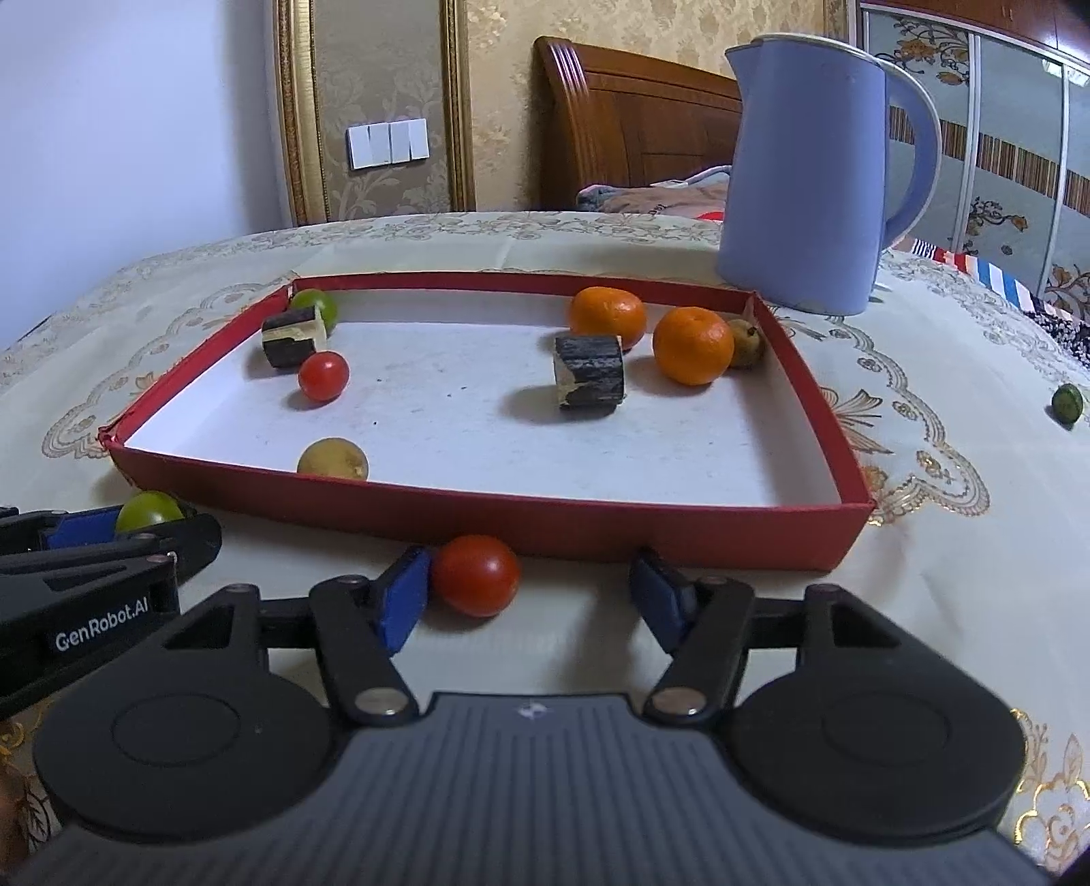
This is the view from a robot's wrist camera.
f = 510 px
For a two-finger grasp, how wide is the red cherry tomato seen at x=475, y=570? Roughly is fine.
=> Approximately 3 centimetres.
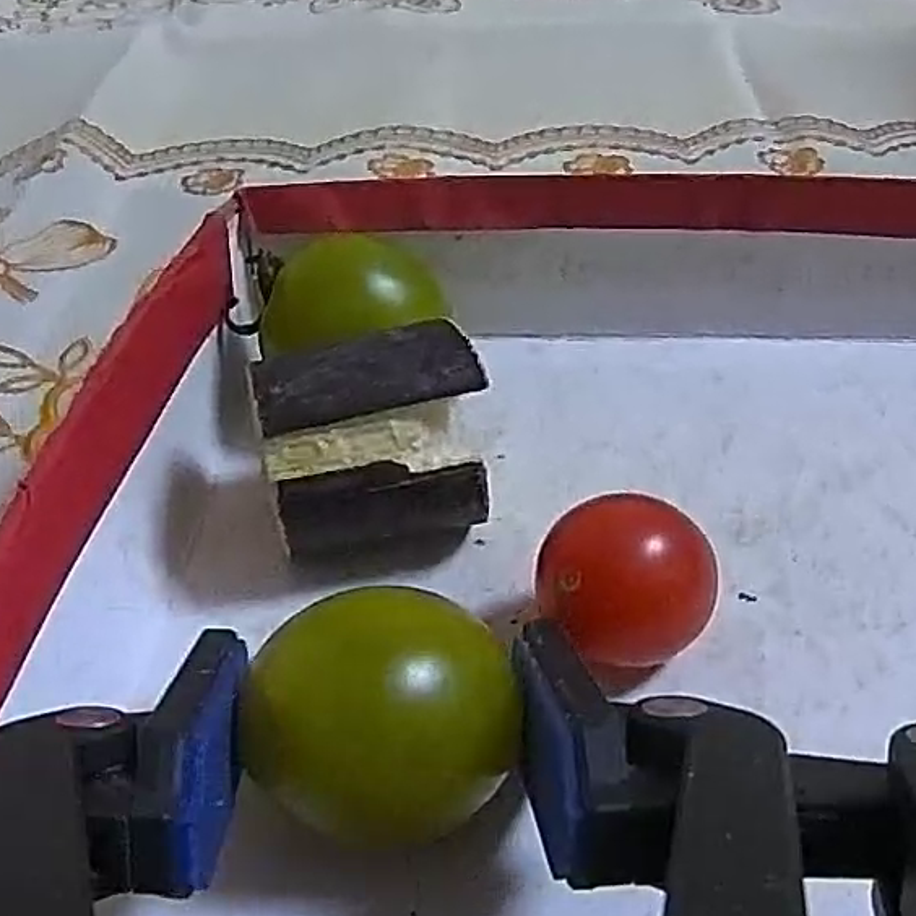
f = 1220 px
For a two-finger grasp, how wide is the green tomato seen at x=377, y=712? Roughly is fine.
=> Approximately 3 centimetres.
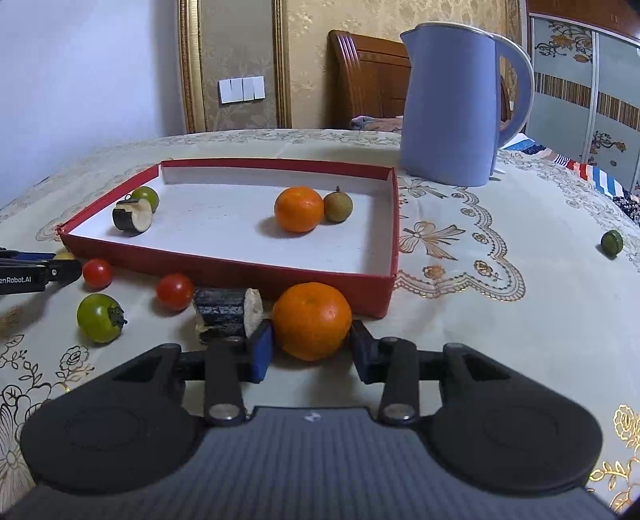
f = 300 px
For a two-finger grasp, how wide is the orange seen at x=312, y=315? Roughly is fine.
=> Approximately 4 centimetres.
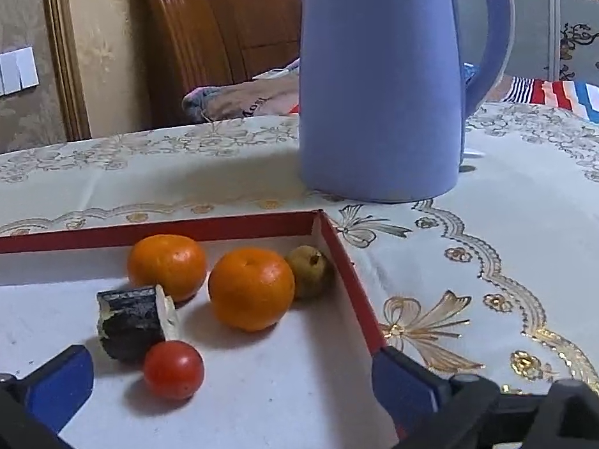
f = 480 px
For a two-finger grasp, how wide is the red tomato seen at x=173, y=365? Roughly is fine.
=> Approximately 3 centimetres.
